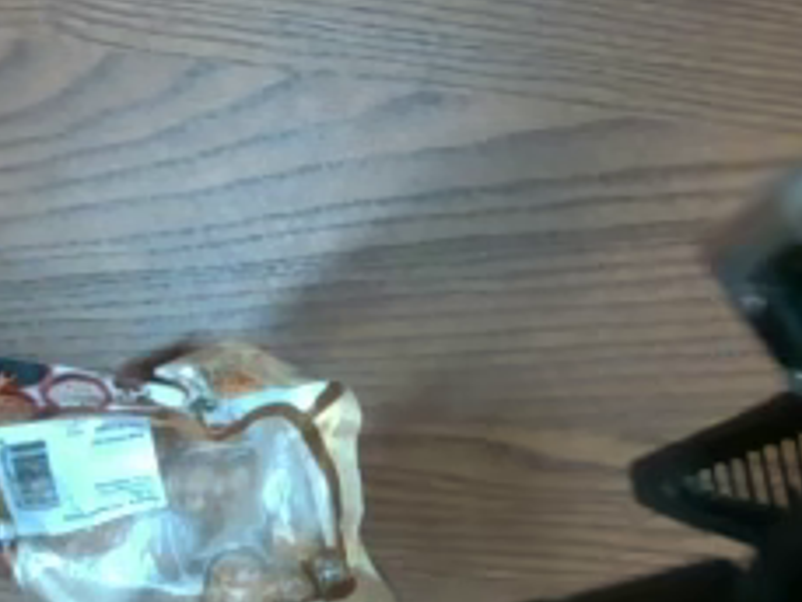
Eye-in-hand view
The span of the white barcode label from edge to edge is 3.4 cm.
The estimated depth of the white barcode label from the camera is 34.8 cm.
The real-world length of the white barcode label comes to approximately 4.9 cm.
